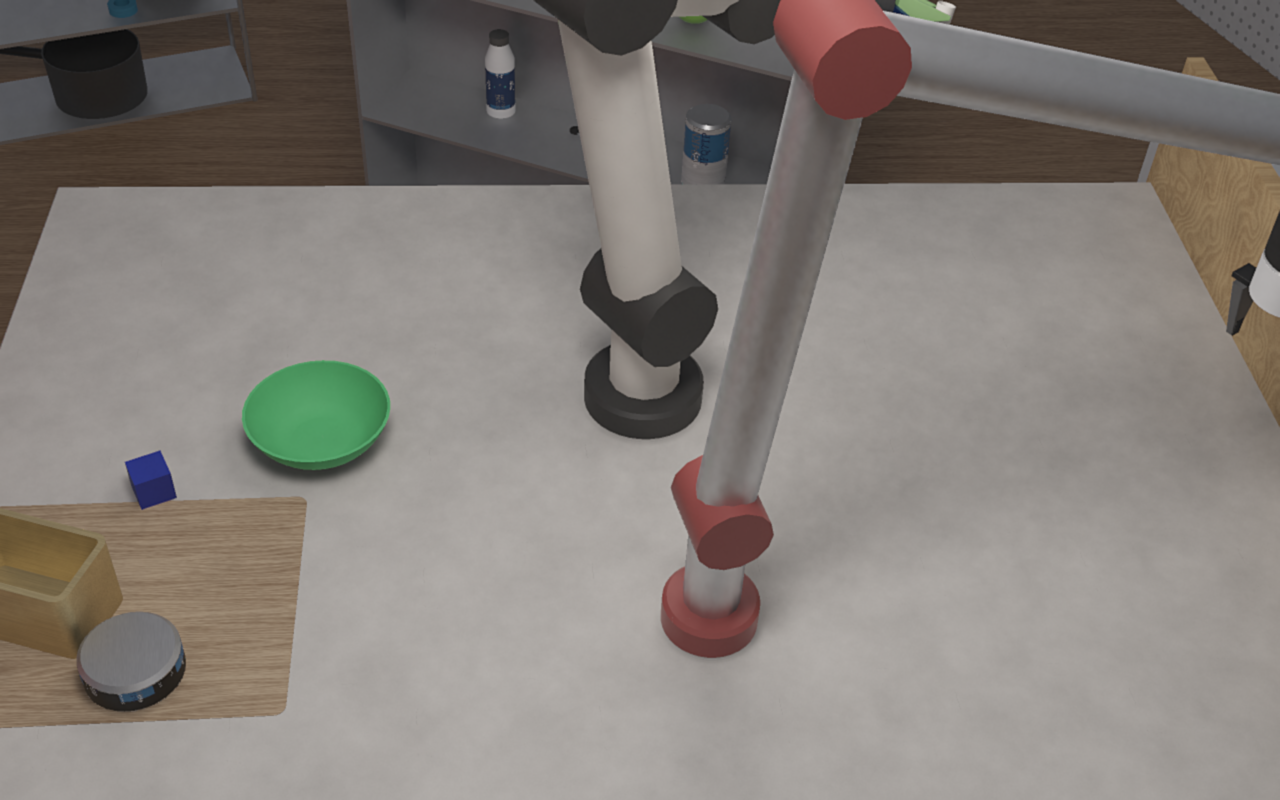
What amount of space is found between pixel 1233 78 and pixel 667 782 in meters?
2.883

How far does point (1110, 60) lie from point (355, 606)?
782 millimetres

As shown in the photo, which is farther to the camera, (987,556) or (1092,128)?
(987,556)

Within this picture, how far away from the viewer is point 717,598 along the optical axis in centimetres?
129.5

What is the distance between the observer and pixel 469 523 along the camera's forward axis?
1.430 meters

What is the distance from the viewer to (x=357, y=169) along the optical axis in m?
3.128

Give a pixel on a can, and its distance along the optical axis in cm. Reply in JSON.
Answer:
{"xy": [131, 661], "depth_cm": 125.7}

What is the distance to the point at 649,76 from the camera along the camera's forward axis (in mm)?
1241

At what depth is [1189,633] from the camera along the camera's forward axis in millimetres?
1370

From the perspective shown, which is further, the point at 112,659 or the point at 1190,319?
the point at 1190,319

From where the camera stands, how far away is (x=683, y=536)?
4.690 ft

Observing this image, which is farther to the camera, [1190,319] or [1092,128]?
[1190,319]

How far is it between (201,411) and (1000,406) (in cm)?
82.4

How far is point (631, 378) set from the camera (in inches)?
58.93

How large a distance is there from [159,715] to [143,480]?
0.807 feet

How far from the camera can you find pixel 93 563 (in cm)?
128.0

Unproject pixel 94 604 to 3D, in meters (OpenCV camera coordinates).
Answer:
(-0.470, 0.176, 1.297)

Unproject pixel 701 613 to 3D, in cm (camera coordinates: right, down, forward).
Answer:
(5.4, 18.6, 131.2)
